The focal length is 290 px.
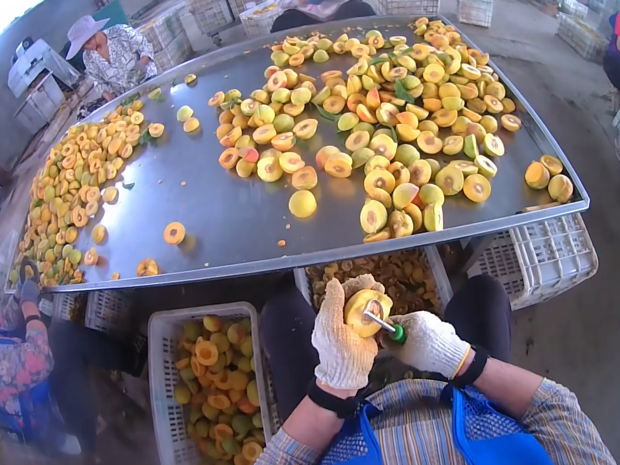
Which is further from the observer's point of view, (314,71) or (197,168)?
(314,71)

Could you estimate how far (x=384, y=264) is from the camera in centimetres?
72.8

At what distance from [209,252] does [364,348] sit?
45.2 centimetres

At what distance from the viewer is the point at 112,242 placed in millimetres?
753

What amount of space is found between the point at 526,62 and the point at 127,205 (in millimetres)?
2475

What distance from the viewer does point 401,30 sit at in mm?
978

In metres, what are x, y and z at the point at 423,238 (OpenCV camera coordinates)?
(0.203, 0.011, 0.484)

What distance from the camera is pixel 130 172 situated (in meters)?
0.871

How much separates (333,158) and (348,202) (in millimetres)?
110

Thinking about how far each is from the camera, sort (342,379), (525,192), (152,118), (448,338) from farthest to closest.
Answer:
(152,118) > (525,192) > (448,338) > (342,379)

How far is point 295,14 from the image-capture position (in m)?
1.228

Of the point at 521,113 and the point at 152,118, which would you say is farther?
the point at 152,118

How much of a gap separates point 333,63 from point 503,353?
1.027m

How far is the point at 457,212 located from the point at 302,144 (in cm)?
42.8

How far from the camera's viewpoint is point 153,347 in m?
0.689

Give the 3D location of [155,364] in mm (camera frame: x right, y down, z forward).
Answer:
(-452, 376, 669)

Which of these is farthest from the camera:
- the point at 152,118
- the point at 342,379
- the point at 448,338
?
the point at 152,118

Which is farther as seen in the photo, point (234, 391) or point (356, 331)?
point (234, 391)

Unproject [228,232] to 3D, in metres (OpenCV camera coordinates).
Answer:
(-0.191, 0.000, 0.651)

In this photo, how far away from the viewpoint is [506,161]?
0.591 metres

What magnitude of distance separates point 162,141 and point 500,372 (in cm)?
112.4

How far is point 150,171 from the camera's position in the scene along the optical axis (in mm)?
835

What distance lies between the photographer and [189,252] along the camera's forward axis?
0.667m
